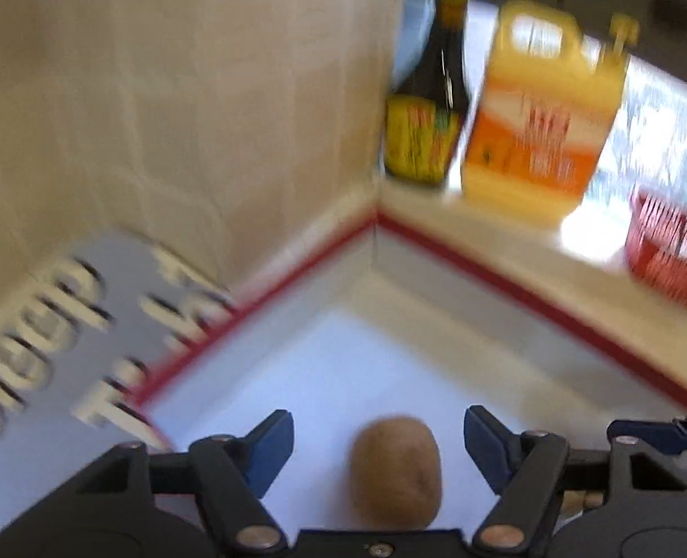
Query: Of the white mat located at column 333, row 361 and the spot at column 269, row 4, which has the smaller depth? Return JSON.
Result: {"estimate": "spot at column 269, row 4"}
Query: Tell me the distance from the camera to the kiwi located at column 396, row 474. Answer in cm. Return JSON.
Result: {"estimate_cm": 21.0}
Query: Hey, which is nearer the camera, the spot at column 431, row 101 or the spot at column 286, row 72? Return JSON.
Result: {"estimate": "spot at column 286, row 72"}
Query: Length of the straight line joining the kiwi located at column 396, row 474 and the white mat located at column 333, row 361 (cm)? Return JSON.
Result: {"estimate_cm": 13.3}
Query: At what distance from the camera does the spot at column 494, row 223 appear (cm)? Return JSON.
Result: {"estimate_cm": 40.5}
